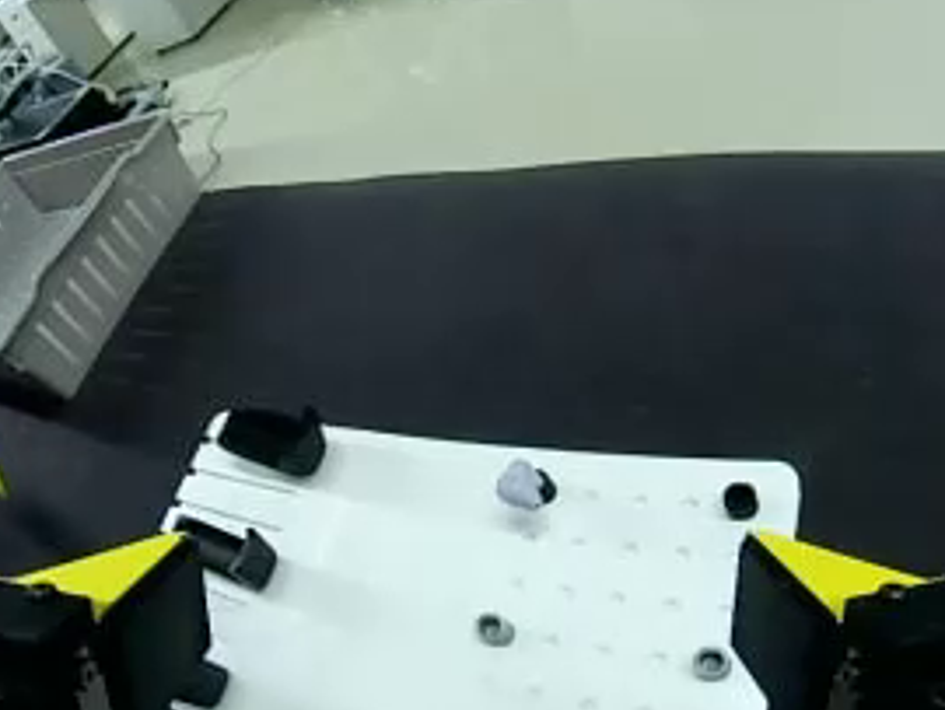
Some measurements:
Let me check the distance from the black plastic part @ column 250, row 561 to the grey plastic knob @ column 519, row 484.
122 mm.
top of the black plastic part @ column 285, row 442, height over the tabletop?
32 mm.
